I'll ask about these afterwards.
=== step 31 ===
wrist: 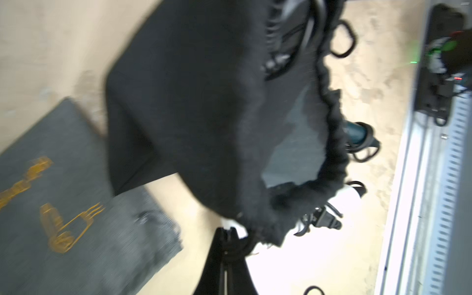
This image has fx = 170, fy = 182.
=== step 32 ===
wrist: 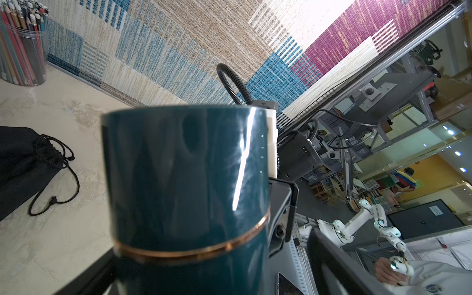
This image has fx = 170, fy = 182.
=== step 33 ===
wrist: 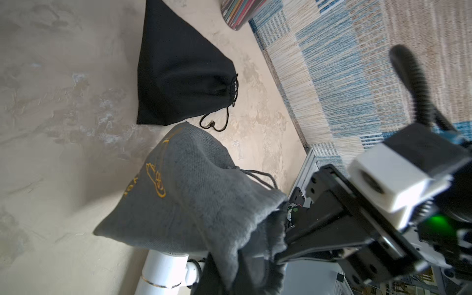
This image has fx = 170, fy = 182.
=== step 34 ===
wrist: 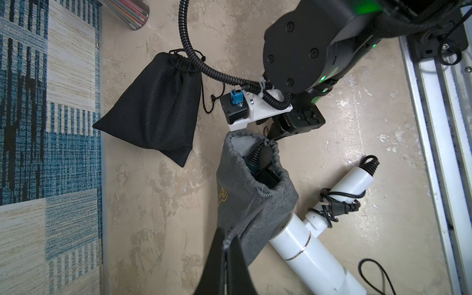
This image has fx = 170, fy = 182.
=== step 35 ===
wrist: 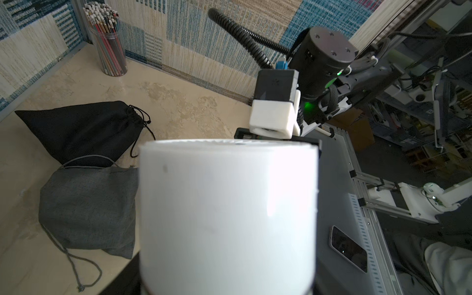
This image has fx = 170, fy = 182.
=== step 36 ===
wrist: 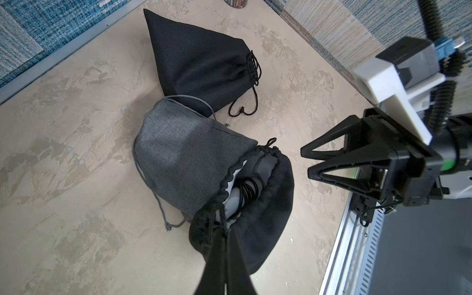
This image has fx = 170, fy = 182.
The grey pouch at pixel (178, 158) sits 277 millimeters from the camera.
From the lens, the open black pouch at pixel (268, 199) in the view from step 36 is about 191 millimeters away.
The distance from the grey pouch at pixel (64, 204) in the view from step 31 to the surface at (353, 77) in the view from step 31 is 479 millimeters.
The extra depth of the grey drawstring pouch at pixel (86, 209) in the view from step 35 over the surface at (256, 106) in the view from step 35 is 200 millimeters.
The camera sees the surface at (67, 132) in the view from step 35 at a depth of 377 millimeters.
